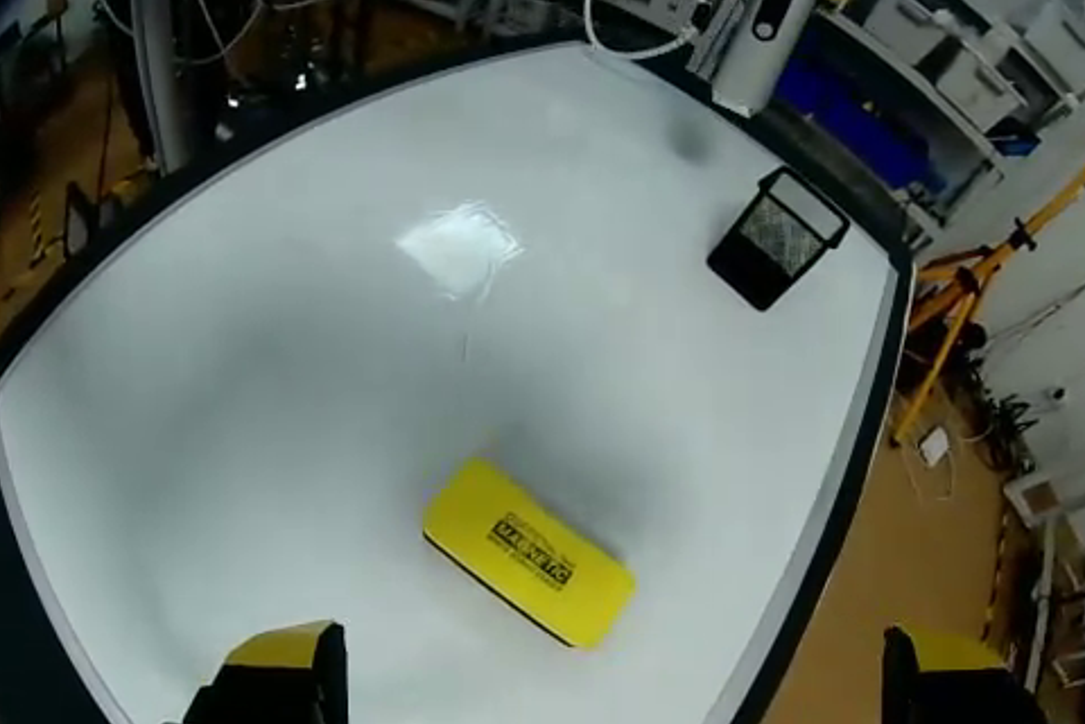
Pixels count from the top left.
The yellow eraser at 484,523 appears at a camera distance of 228 mm.
